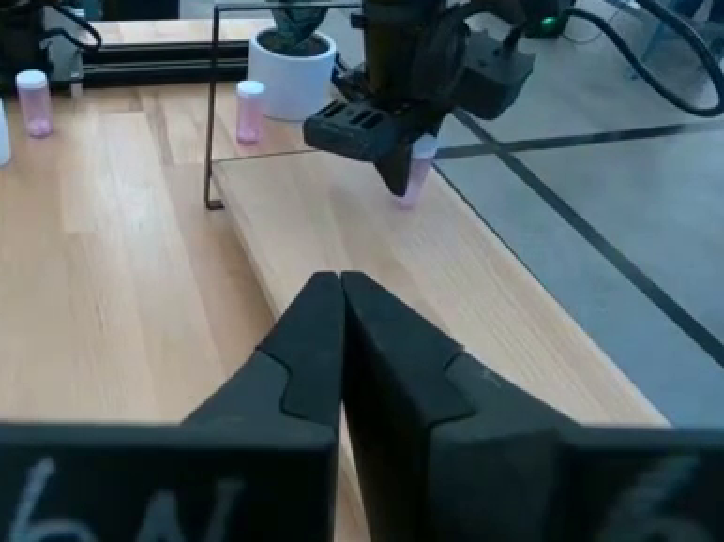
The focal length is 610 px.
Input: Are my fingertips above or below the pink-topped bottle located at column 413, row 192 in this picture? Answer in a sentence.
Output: The fingertips appear below the pink-topped bottle located at column 413, row 192 in the picture.
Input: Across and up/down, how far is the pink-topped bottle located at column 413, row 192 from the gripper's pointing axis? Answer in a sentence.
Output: To center the pink-topped bottle located at column 413, row 192 on the tool axis, the gripper moves 10.4 cm to the right and 11.4 cm down.
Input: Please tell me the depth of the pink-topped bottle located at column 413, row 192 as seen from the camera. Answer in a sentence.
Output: The pink-topped bottle located at column 413, row 192 sits about 50.0 cm away.
